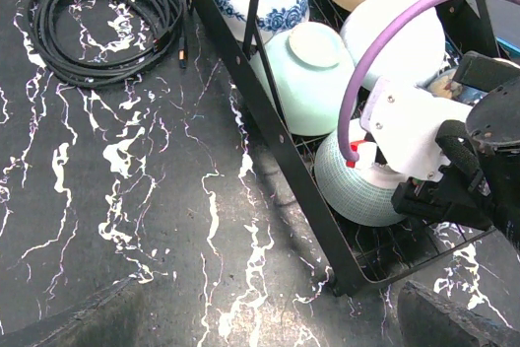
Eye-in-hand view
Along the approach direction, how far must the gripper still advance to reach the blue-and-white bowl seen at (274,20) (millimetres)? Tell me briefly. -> The blue-and-white bowl seen at (274,20): 372 millimeters.
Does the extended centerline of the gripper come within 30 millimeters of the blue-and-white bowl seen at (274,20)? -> no
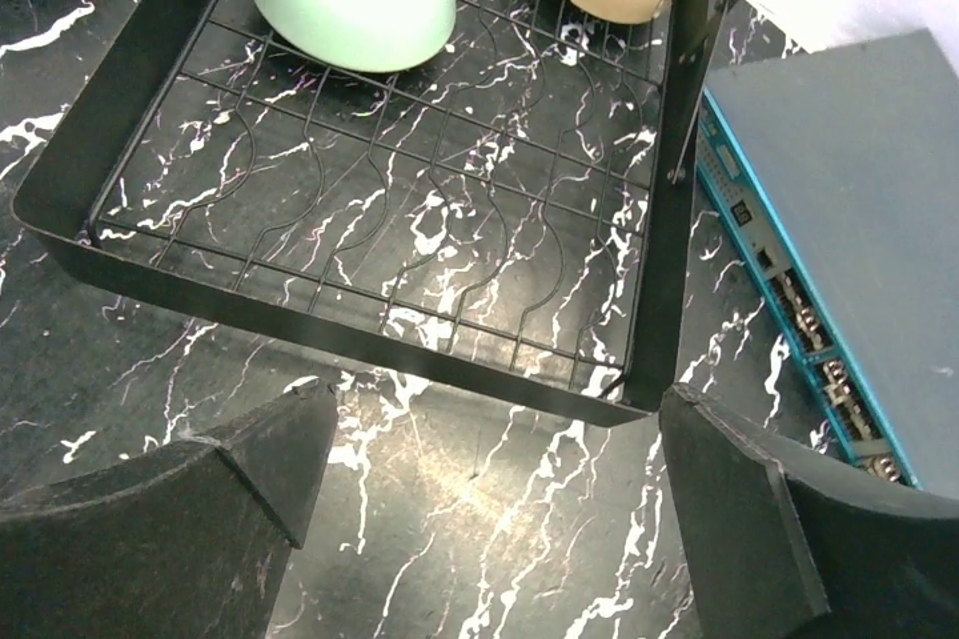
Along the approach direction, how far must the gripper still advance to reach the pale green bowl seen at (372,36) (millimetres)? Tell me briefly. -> The pale green bowl seen at (372,36): 239 millimeters.
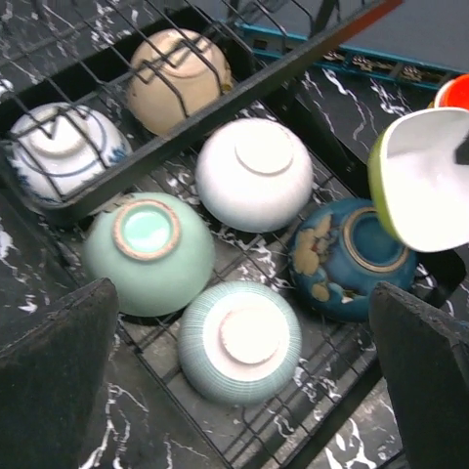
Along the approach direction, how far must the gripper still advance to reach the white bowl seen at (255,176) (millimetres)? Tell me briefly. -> The white bowl seen at (255,176): 201 millimeters.
